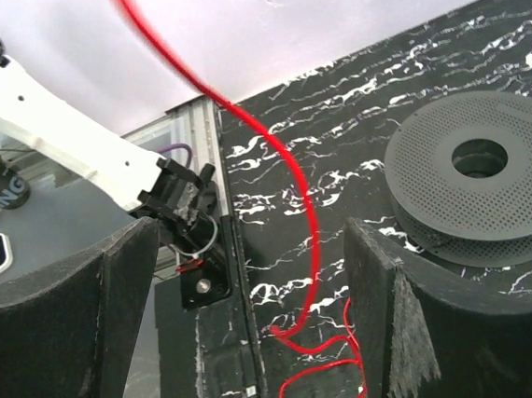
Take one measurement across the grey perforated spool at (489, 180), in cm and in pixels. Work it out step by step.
Real span ~ 20.0 cm
Edges: (489, 92), (489, 266)
Span in pixels = 266 - 92 = 174 px
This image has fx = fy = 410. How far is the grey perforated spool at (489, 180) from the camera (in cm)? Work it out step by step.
Distance = focal length * real span / span in pixels = 410 * 20.0 / 174 = 47.1 cm
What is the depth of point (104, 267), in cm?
10.0
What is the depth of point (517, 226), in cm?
37.5
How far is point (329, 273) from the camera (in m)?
0.486
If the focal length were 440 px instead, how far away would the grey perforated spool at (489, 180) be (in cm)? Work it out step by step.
Distance = focal length * real span / span in pixels = 440 * 20.0 / 174 = 50.6 cm
